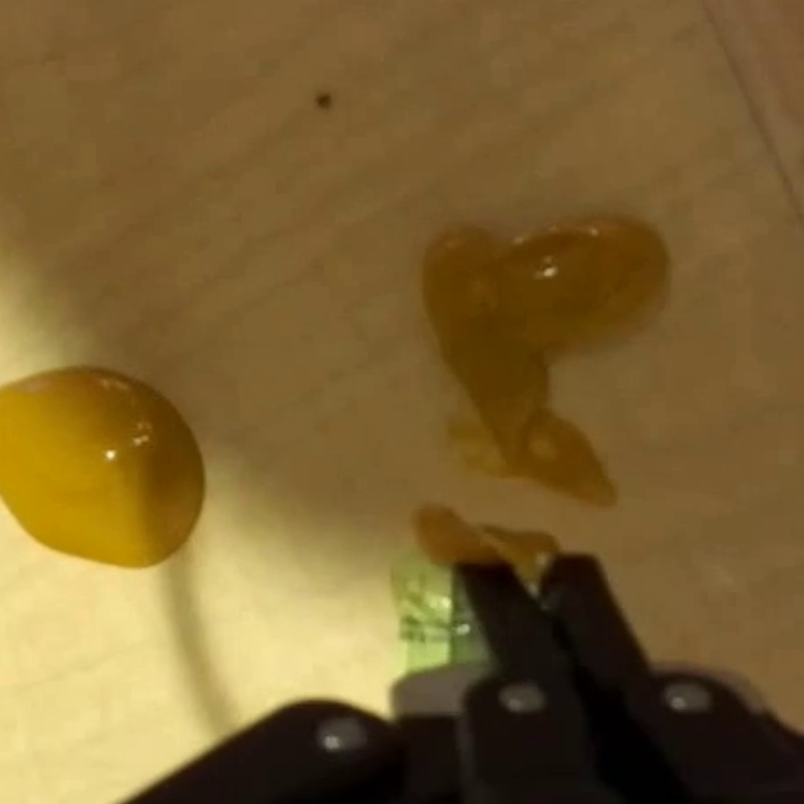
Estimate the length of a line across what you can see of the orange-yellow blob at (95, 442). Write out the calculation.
Real size ≈ 3.8 cm
Opposite edges: (67, 554), (113, 371)
Size in pixels = √((113 - 67)² + (554 - 371)²) = 189 px
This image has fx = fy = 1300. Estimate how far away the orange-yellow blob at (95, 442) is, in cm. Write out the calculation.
Depth = focal length × real size / size in pixels = 1300 × 3.8 / 189 = 26.1 cm
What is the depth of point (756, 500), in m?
0.216
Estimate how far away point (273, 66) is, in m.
0.227
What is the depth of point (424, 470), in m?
0.234
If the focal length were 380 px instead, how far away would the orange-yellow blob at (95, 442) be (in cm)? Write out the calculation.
Depth = focal length × real size / size in pixels = 380 × 3.8 / 189 = 7.6 cm
